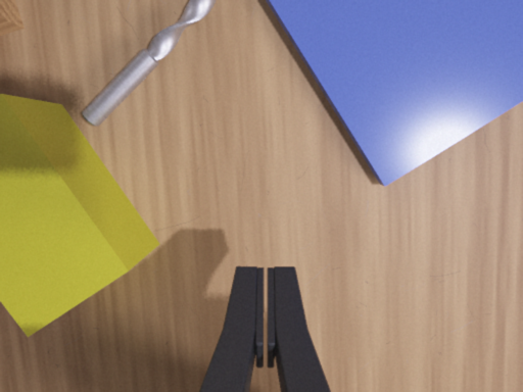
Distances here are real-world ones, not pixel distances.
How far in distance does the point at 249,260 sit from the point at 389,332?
69mm

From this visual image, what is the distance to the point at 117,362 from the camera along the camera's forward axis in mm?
179

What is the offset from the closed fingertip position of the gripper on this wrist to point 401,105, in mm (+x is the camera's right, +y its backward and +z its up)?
(53, -34, 60)

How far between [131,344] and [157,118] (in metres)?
0.102

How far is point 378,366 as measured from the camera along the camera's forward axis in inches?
6.85

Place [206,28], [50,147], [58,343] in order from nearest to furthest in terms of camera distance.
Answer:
[50,147] → [206,28] → [58,343]

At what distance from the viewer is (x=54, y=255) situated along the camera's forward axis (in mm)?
135

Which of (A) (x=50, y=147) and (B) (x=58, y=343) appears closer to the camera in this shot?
(A) (x=50, y=147)

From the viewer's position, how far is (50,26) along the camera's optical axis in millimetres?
160

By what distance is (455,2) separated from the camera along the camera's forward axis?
145 millimetres

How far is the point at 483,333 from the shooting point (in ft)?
0.558

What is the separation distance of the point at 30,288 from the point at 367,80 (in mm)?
145

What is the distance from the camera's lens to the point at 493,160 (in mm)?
160

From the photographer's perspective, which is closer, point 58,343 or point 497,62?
point 497,62

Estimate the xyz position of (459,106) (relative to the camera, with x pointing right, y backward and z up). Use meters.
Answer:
(0.076, -0.150, 0.034)

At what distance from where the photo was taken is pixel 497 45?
14.7 centimetres

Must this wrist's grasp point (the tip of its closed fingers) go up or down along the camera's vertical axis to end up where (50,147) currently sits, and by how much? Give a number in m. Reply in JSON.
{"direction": "up", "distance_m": 0.042}

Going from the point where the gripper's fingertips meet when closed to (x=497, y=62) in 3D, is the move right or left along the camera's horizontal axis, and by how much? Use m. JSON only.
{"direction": "right", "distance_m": 0.088}

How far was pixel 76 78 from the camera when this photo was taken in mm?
163

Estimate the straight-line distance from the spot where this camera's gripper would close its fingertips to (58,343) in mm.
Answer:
121

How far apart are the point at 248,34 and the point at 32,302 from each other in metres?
0.129

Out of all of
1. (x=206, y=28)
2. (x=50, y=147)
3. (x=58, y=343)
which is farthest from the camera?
(x=58, y=343)

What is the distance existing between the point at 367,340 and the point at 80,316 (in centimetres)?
12.9

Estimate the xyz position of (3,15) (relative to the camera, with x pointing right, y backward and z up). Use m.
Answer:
(-0.099, -0.149, 0.069)

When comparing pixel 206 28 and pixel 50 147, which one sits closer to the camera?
pixel 50 147

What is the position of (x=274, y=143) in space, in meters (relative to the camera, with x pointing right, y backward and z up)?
(0.005, -0.163, 0.022)

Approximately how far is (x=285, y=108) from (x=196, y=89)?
1.48 inches
